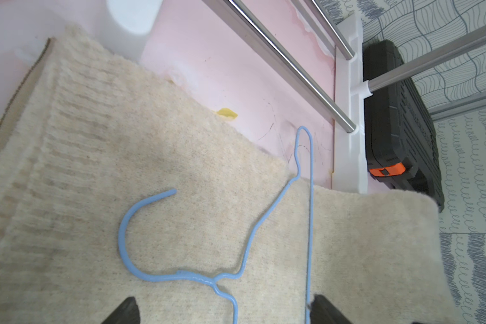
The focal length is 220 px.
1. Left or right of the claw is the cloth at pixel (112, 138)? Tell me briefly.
My answer: left.
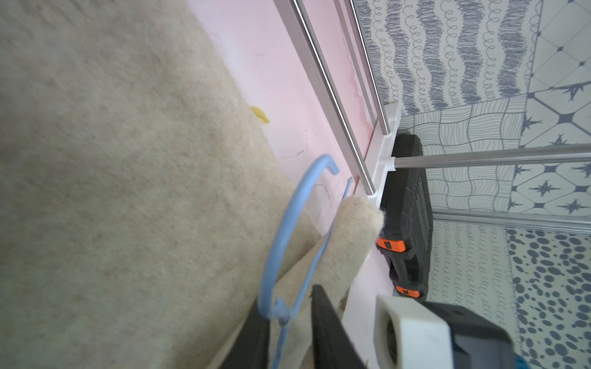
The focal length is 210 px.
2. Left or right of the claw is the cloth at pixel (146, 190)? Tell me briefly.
My answer: left.
